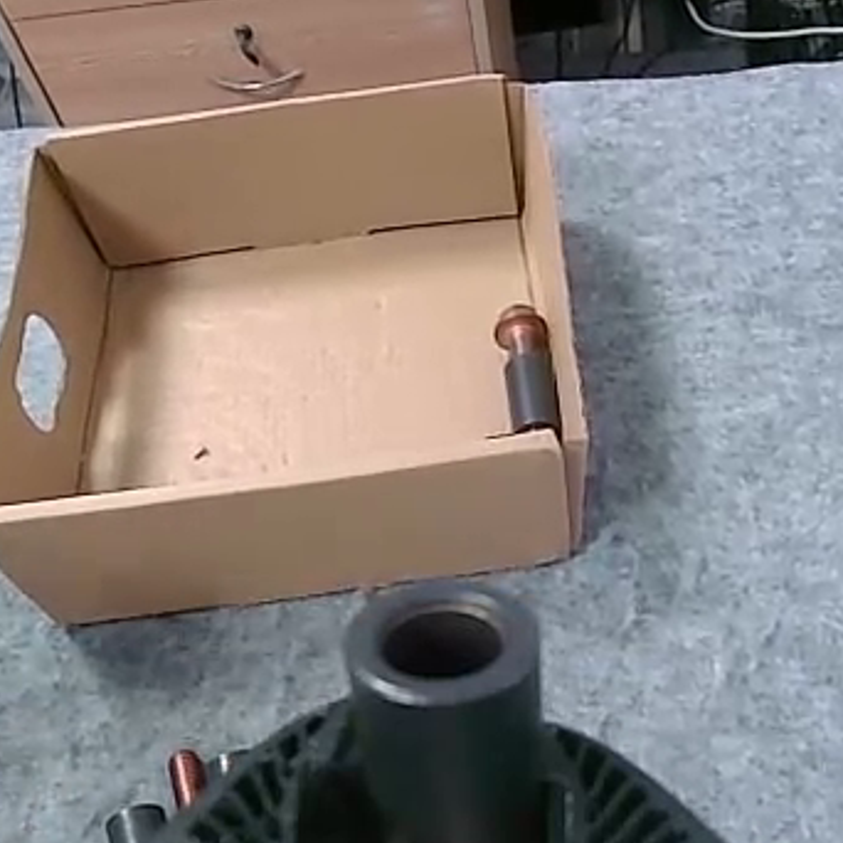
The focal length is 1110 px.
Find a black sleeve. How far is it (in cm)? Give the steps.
Position in the image: (449, 760)
Edge pixels: (361, 770), (543, 756)
Span in pixels = √((543 - 361)² + (770 - 756)²) = 183 px
True span ≈ 2.0 cm
Depth = focal length · true span / span in pixels = 1110 · 2.0 / 183 = 12.1 cm
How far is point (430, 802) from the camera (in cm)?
11.8
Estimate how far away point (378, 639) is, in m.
0.118
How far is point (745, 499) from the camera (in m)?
0.394
